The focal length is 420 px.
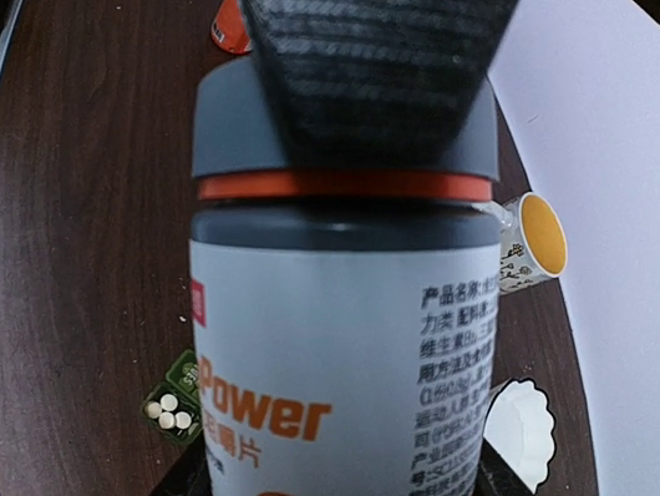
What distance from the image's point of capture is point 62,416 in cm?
23.0

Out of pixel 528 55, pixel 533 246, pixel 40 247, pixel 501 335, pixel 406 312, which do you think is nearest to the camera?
pixel 406 312

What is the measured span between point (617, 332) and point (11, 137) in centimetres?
76.9

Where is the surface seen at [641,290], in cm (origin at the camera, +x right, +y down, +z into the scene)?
(45.6, 7.0, 50.1)

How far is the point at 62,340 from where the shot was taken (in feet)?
0.807

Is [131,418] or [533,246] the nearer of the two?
[131,418]

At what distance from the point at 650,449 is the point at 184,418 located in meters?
0.653

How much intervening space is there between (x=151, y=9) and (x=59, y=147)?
0.610ft

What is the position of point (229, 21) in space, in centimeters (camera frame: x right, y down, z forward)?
(-9.8, -21.6, 35.9)

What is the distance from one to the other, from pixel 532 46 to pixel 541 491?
698 millimetres

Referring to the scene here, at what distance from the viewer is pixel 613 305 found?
0.540 m

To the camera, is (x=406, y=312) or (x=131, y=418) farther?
(x=131, y=418)

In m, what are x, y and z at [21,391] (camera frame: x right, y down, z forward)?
(-0.205, 0.099, 0.219)

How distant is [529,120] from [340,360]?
2.390ft

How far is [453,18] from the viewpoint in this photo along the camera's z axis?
32 mm

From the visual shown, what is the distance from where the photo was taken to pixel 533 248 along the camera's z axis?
1.348 feet

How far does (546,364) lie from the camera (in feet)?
1.670

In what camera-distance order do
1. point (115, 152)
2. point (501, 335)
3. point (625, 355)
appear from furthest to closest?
point (625, 355), point (501, 335), point (115, 152)

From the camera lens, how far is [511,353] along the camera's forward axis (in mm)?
475

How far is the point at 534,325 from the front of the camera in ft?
1.703

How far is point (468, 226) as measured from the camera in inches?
2.03

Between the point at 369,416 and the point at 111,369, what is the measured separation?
0.269 meters

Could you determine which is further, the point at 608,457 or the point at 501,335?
the point at 608,457
